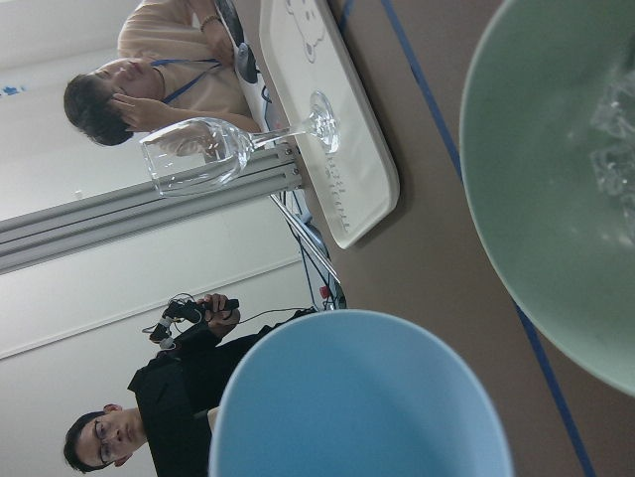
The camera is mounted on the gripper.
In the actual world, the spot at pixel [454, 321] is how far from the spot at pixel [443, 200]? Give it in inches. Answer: 4.3 in.
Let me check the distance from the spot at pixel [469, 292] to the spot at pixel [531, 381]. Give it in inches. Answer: 3.6 in.
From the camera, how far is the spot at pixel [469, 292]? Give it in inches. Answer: 15.3 in.
